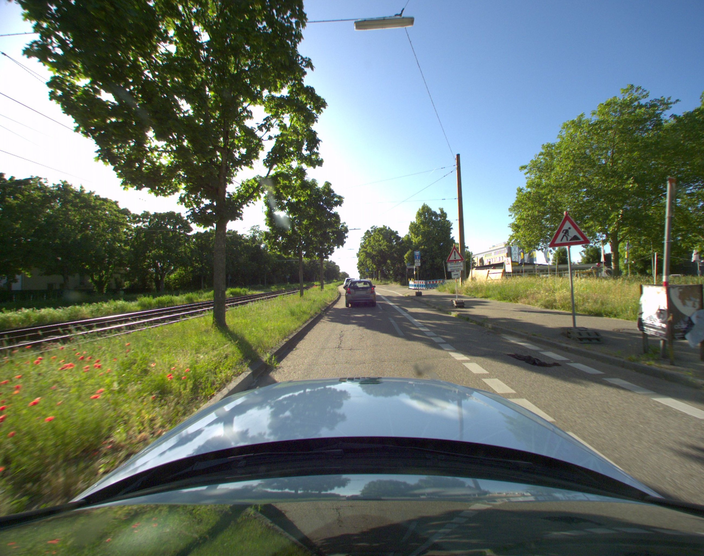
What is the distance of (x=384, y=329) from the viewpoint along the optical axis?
26.2ft

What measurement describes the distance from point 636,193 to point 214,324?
30.7 meters

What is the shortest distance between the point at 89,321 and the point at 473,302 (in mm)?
17563

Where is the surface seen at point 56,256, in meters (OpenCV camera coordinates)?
(-27.73, -1.80, 24.31)

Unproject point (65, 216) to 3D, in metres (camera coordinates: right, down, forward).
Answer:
(-27.70, -5.61, 25.03)

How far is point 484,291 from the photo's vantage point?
646 inches

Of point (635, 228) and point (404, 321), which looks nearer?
point (404, 321)

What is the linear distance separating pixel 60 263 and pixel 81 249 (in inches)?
77.1

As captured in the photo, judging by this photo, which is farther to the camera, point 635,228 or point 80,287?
point 80,287

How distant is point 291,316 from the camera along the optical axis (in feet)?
28.7

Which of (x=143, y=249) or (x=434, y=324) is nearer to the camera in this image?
(x=434, y=324)

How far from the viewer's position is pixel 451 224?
45.1m

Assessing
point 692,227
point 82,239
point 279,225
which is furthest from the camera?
point 82,239

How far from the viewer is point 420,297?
1892cm

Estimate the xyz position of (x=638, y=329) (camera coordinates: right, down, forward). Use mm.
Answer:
(5140, 968, 4817)

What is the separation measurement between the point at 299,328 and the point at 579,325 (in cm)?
777

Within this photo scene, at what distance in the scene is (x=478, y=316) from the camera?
965 cm

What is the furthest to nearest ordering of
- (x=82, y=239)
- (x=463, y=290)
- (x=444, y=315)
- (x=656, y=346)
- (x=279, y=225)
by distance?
(x=82, y=239) > (x=463, y=290) > (x=279, y=225) > (x=444, y=315) > (x=656, y=346)

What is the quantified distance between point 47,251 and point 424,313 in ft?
105

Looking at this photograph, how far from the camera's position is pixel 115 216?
2814 cm

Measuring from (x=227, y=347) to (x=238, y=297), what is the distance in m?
21.8

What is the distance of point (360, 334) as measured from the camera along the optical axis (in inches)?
288

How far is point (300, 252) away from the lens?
17.2m
